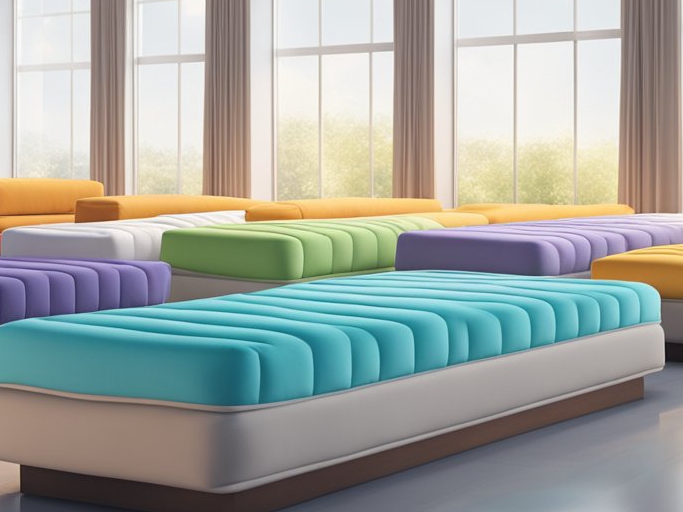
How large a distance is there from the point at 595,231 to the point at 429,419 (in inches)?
137

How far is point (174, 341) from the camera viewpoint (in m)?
2.58

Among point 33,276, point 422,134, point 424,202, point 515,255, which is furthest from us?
point 422,134

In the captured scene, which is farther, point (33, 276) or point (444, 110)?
point (444, 110)

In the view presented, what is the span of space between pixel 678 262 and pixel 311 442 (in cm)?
276

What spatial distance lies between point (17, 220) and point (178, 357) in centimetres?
714

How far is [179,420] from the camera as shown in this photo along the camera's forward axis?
251 cm

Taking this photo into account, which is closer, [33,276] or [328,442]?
[328,442]

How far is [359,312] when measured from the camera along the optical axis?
10.1 feet

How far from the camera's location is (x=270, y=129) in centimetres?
1256

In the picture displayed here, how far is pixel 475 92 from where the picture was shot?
21.3 meters

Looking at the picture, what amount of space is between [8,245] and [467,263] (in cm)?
272

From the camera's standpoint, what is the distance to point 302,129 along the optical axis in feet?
70.0

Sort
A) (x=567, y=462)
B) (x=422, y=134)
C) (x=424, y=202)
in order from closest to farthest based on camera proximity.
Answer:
(x=567, y=462) → (x=424, y=202) → (x=422, y=134)

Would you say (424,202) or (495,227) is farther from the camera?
(424,202)

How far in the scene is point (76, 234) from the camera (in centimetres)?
638

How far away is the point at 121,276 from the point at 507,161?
18.0m

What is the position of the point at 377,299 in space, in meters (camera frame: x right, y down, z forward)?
(0.10, 0.12, 3.37)

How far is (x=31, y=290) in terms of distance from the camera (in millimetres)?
4043

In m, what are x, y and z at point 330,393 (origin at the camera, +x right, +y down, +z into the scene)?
(-0.03, 0.32, 2.71)

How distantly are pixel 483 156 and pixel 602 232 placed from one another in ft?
48.8

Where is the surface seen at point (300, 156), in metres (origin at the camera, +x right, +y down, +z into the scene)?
(-0.75, -1.82, 21.30)

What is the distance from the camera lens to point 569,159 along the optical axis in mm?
20400
